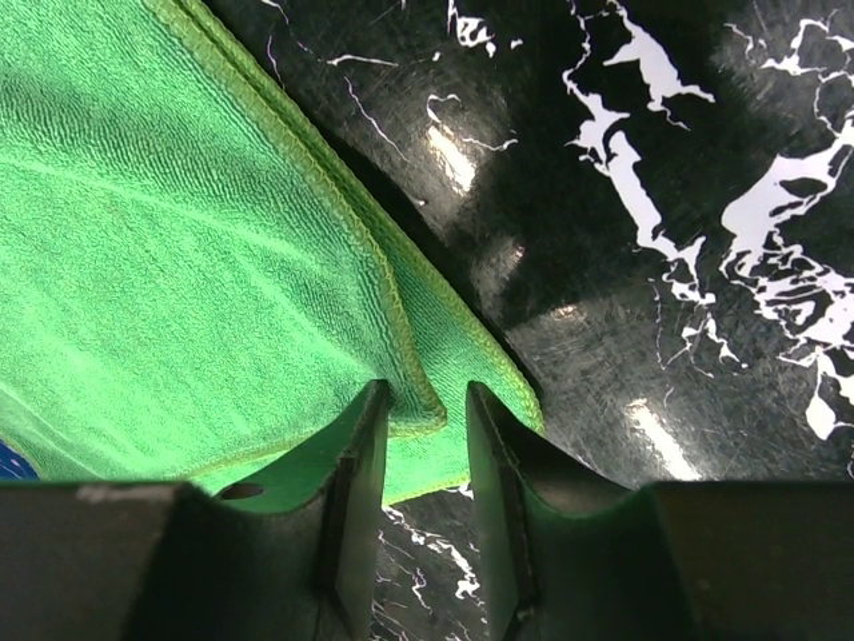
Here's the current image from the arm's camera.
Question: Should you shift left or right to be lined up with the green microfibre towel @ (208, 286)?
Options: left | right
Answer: left

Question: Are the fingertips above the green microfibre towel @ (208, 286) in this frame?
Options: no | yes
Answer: no

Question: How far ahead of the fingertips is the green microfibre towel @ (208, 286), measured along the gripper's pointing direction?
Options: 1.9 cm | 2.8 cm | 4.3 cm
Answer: 4.3 cm

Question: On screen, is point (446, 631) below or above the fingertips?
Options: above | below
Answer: below

